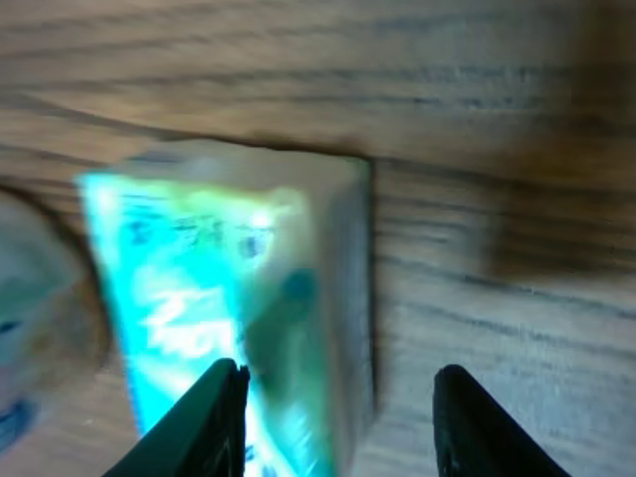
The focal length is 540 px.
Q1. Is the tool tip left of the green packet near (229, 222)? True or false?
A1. False

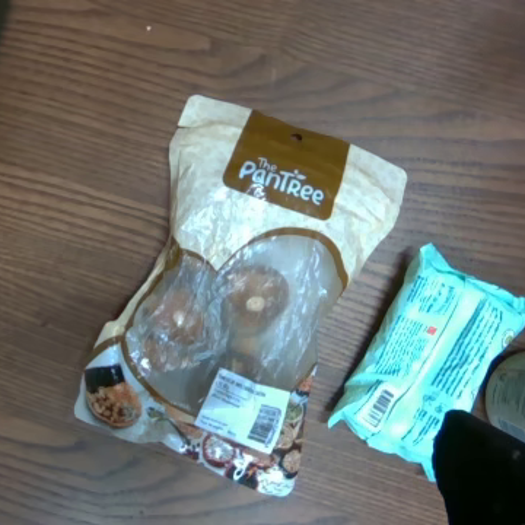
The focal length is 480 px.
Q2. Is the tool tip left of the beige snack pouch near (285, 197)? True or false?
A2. True

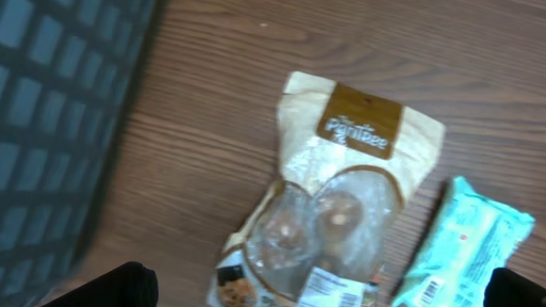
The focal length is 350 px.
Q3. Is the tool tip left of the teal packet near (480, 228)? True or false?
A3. True

